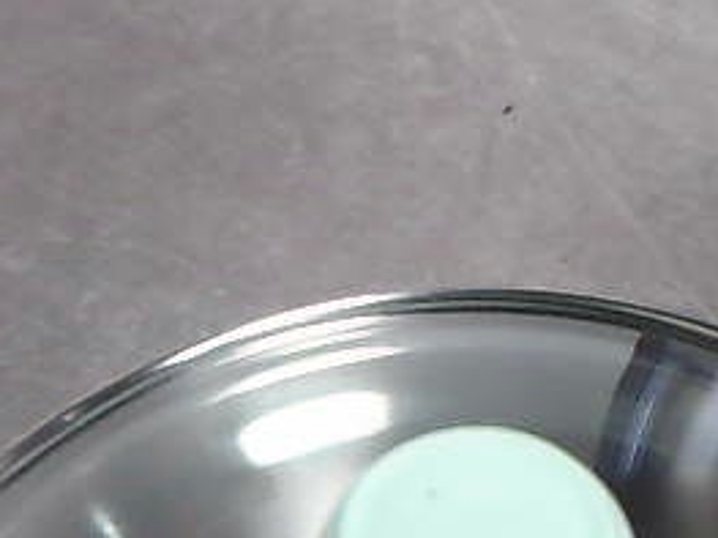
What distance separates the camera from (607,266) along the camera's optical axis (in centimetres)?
41.6

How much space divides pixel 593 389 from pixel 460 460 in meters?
0.079

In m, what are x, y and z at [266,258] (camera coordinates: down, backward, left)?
(-0.004, -0.429, 0.031)

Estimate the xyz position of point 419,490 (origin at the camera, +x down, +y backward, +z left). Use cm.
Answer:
(2.0, -11.1, -0.5)

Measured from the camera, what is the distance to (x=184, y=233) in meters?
0.441

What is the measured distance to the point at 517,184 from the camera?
45.3 centimetres

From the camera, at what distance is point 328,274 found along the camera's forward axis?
0.422 m

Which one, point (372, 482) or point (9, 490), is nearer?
point (372, 482)

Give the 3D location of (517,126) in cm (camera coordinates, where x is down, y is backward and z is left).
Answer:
(-5.5, -47.9, -6.1)

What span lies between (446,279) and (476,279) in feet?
0.033

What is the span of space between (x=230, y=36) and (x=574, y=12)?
0.148 metres

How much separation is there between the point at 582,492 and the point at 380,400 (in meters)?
0.085

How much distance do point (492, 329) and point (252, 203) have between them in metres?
0.265

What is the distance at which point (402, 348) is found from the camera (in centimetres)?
19.5

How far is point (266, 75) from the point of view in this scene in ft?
1.681

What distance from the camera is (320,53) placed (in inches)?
20.59

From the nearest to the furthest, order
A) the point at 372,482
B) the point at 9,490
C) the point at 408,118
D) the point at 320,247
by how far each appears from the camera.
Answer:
the point at 372,482, the point at 9,490, the point at 320,247, the point at 408,118

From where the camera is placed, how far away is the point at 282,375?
0.634 ft

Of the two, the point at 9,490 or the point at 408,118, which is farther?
the point at 408,118

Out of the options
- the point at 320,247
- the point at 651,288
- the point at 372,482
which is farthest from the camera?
the point at 320,247

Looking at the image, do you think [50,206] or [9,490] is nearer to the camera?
[9,490]

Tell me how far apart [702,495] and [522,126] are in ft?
1.033

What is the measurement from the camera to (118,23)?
54.6cm
